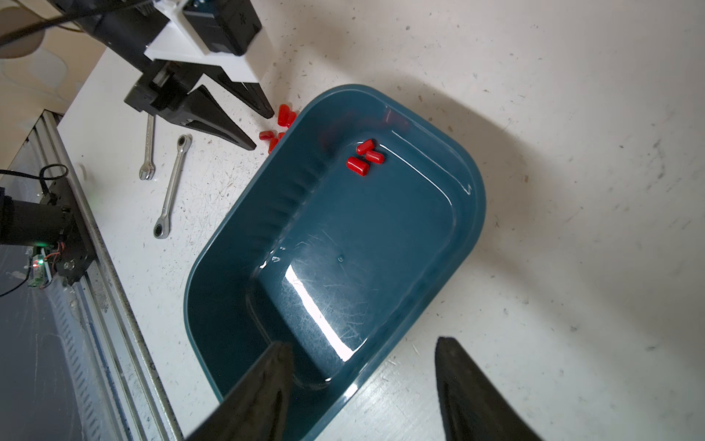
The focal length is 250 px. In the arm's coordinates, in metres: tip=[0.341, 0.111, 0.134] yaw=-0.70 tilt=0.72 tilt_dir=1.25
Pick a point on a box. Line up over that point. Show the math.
Box: at (380, 237)
Spot straight below the gripper: (400, 310)
Gap right in the image ~ -0.017 m
Gap up in the image ~ 0.059 m
Image right, in the arm's axes = (cos(yaw), sin(yaw)) = (cos(-0.70), sin(-0.70)) = (0.765, -0.644)
Image up, in the arm's axes = (-sin(yaw), cos(yaw)) = (0.644, 0.765)
Move = gap right * image right + gap up * image up = -0.017 * (0.765, -0.644) + 0.059 * (0.644, 0.765) = (0.025, 0.056) m
Target = tip + move = (0.341, 0.111) + (0.025, 0.056) = (0.366, 0.167) m
Length of the move = sqrt(0.025**2 + 0.056**2) = 0.061 m
Lined up before the move (within 0.02 m)? 0.061 >= 0.02, so no
